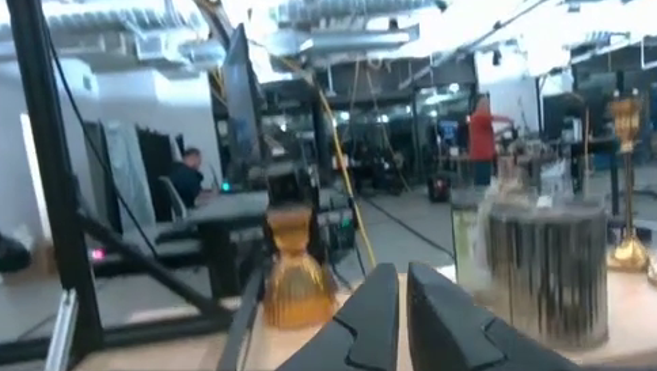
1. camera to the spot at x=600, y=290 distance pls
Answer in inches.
10.7 inches
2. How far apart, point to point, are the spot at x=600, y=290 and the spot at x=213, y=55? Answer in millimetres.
5107 millimetres
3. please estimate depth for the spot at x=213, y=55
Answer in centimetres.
495.2 centimetres
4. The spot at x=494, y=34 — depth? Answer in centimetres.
438.7 centimetres
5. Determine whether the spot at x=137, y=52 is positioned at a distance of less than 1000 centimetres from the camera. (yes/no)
Yes
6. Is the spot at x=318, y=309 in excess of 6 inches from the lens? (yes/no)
Yes
